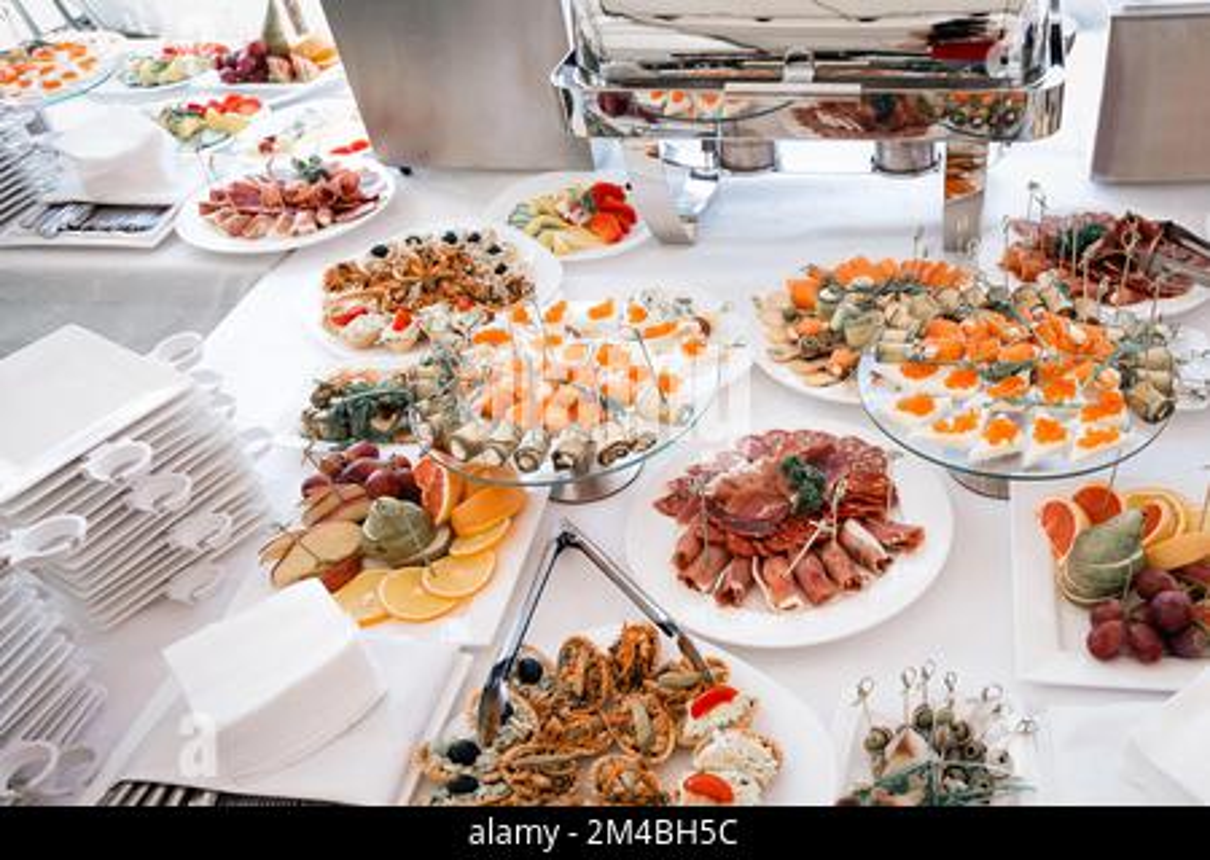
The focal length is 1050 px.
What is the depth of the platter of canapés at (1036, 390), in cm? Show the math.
Opposite edges: (857, 364), (1177, 406)
Real size ≈ 40.0 cm
Apparent size = √((1177 - 857)² + (406 - 364)²) = 323 px
Distance = focal length · real size / apparent size = 1050 · 40.0 / 323 = 130.0 cm
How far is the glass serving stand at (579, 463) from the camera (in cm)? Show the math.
Opposite edges: (427, 434), (711, 405)
Real size ≈ 36.0 cm
Apparent size = √((711 - 427)² + (434 - 405)²) = 285 px
Distance = focal length · real size / apparent size = 1050 · 36.0 / 285 = 132.6 cm
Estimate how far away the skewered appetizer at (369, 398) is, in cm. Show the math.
Opposite edges: (300, 420), (453, 392)
Real size ≈ 22.3 cm
Apparent size = √((453 - 300)² + (420 - 392)²) = 156 px
Distance = focal length · real size / apparent size = 1050 · 22.3 / 156 = 150.1 cm
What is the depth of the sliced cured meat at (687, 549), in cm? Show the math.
Opposite edges: (697, 535), (674, 564)
Real size ≈ 4.5 cm
Apparent size = √((697 - 674)² + (564 - 535)²) = 37 px
Distance = focal length · real size / apparent size = 1050 · 4.5 / 37 = 127.7 cm
